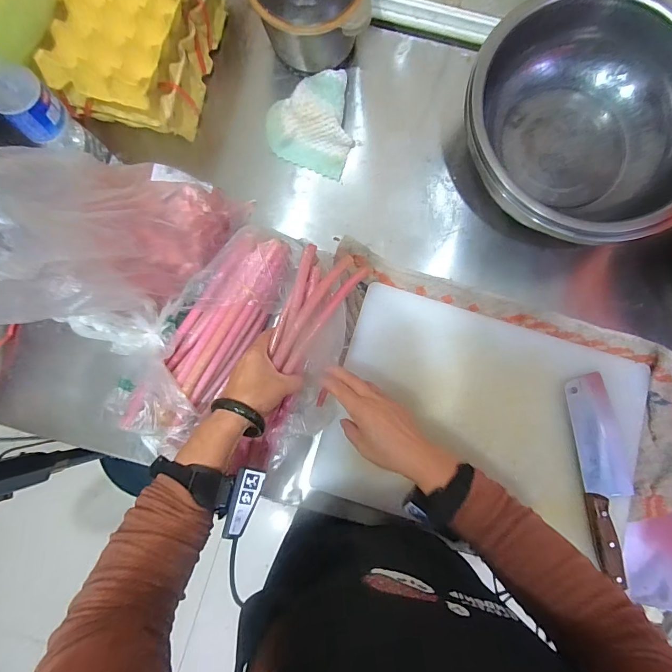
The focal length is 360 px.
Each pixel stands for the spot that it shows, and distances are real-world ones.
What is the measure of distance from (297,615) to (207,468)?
0.277m

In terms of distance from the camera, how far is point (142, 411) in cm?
49.1

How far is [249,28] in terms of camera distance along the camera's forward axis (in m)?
0.700

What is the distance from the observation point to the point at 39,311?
0.408m

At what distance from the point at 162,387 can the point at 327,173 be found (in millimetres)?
410

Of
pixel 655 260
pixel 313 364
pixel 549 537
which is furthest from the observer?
pixel 655 260

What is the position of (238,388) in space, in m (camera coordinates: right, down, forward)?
(-0.112, 0.062, 0.436)

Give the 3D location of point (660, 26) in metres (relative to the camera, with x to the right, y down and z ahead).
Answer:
(0.431, -0.410, 0.450)

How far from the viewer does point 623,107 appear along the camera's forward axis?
0.520 m

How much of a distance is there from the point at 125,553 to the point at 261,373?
0.209 m

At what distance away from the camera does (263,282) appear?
1.688ft

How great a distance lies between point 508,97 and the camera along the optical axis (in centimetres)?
52.5

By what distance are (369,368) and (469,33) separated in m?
0.612

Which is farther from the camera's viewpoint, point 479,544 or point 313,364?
point 313,364

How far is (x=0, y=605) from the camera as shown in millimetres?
1553

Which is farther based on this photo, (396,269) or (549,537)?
(396,269)

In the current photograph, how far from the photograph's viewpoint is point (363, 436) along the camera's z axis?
1.378 feet

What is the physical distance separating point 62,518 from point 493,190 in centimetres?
210.0

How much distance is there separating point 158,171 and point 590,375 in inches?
27.68

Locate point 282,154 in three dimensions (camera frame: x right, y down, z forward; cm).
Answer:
(-8.5, -30.1, 61.5)

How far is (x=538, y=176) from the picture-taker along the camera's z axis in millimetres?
569

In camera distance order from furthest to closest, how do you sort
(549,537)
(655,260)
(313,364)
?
(655,260) → (313,364) → (549,537)
